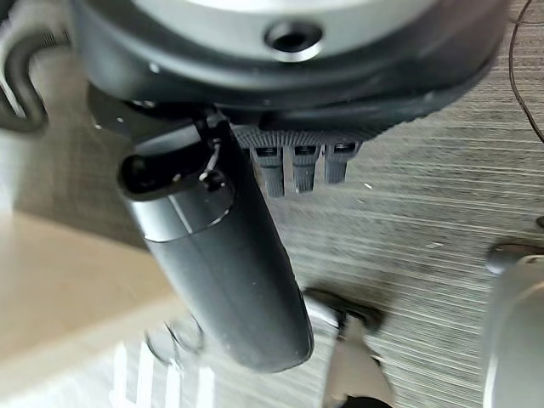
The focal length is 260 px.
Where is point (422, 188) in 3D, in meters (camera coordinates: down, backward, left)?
(-0.055, -0.590, -0.344)

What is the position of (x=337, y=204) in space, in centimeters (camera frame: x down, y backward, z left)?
(-2.1, -66.7, -17.0)

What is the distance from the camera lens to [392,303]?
2.057ft

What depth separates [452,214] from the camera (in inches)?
22.56

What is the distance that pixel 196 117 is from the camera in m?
0.063

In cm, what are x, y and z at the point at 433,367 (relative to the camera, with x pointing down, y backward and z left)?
(36.5, -60.5, -38.2)

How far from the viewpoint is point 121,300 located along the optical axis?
52.1 cm

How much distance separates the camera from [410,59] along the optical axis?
0.166 ft

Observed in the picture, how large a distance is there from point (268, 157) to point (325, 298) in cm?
61.4

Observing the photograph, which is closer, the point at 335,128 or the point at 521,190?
the point at 335,128

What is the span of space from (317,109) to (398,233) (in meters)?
0.629

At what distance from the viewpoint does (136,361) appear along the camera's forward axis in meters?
1.012

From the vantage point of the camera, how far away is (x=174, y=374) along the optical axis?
944 millimetres

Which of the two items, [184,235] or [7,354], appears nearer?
[184,235]

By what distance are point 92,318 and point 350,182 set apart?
60.8 centimetres

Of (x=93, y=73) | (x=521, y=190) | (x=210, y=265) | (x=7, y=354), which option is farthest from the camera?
(x=521, y=190)

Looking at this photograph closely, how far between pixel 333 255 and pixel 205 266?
639 millimetres

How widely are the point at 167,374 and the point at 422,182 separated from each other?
1.055 m

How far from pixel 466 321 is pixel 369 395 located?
390 millimetres

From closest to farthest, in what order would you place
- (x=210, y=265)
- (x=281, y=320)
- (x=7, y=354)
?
(x=210, y=265) < (x=281, y=320) < (x=7, y=354)

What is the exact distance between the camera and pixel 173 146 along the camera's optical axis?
0.215ft

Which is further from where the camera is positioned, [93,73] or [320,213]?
[320,213]

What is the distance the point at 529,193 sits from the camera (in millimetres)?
518
